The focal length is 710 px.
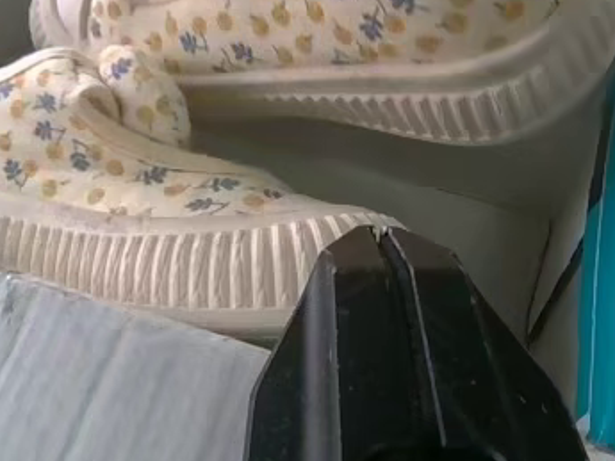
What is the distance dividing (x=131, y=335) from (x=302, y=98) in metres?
0.094

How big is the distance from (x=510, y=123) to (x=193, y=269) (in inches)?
3.07

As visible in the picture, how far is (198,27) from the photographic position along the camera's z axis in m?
0.180

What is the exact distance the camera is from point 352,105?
17.4 centimetres

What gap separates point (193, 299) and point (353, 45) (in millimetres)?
69

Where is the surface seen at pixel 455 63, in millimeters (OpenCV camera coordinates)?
(33, -37, 155)

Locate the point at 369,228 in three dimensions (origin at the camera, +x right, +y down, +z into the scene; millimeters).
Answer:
(8, 0, 93)

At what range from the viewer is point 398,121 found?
17.1cm

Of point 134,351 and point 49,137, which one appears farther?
point 49,137

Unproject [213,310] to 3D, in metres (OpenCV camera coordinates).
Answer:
(-0.018, 0.016, 0.138)

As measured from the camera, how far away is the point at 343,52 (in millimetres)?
166

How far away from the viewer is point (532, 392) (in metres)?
0.064

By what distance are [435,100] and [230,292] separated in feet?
0.212

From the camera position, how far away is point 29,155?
0.173 m

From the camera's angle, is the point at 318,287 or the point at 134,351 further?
the point at 134,351

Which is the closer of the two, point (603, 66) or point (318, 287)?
point (318, 287)

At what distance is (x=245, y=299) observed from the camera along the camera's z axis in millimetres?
138

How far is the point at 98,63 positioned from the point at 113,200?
0.140 ft

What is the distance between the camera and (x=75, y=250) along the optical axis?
0.514ft

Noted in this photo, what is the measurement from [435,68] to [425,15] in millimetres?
13

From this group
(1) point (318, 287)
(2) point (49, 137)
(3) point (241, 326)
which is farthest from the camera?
(2) point (49, 137)

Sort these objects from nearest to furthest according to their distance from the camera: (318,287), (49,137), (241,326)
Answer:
(318,287)
(241,326)
(49,137)

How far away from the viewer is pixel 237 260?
14.3 centimetres
